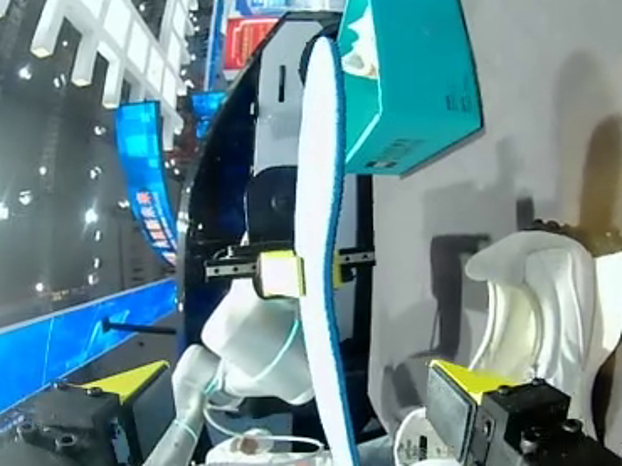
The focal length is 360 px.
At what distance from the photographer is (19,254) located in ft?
13.345

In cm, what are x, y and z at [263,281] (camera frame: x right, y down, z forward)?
(-2.9, 3.0, 21.5)

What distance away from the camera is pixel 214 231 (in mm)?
2767

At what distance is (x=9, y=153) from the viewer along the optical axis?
373.6 cm

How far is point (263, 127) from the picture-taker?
2699mm

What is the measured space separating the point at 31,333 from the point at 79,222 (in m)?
2.176

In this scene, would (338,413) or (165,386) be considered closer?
(165,386)

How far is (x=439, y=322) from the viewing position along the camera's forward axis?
0.548 metres

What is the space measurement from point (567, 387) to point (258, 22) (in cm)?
704.1

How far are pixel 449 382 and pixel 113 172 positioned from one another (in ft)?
23.989

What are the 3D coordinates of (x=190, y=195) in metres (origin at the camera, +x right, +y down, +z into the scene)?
(-0.937, -0.294, 2.667)

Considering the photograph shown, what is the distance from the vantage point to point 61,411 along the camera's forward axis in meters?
0.060

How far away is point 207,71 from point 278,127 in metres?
4.775

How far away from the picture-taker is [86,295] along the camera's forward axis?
18.161 feet

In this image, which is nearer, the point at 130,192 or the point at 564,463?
the point at 564,463

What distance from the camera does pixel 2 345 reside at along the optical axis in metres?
3.558

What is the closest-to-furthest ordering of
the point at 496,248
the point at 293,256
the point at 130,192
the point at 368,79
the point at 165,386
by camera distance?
the point at 165,386 → the point at 293,256 → the point at 496,248 → the point at 368,79 → the point at 130,192

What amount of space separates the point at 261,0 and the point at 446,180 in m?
6.869

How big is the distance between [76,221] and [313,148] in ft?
21.650

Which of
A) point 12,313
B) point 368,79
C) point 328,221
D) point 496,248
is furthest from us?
point 12,313

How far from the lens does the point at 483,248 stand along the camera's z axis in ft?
1.381

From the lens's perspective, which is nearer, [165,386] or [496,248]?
[165,386]

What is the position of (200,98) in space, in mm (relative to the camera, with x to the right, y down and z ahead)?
(-2079, -2577, 6228)
